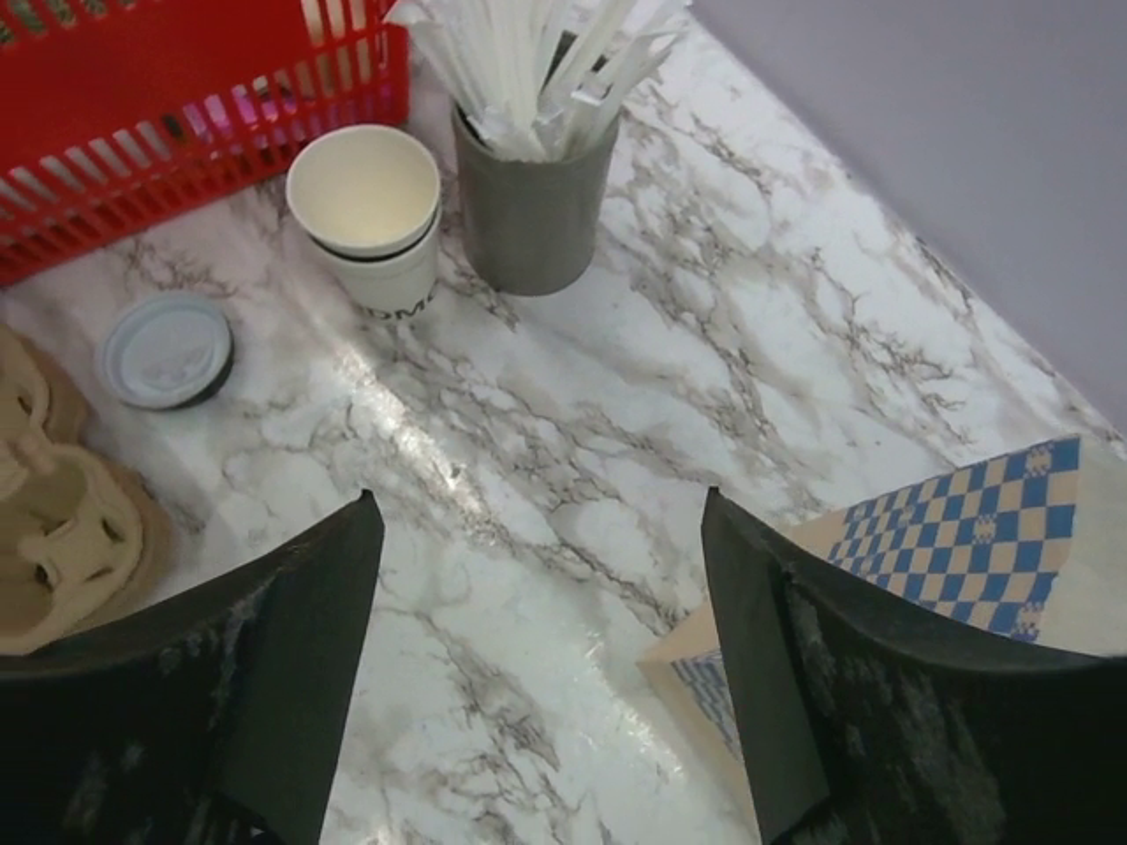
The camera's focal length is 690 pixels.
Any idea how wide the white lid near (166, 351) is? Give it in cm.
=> 9.1 cm
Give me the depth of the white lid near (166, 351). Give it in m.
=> 0.495 m
